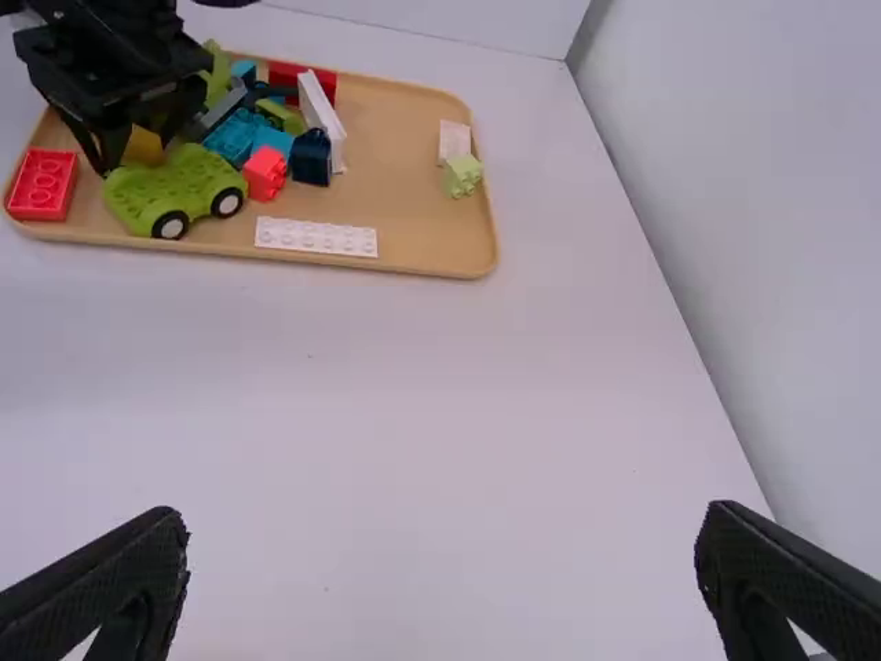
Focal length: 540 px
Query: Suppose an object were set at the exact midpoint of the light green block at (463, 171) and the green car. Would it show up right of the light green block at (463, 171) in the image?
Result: No.
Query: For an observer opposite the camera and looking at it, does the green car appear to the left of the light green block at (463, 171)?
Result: No.
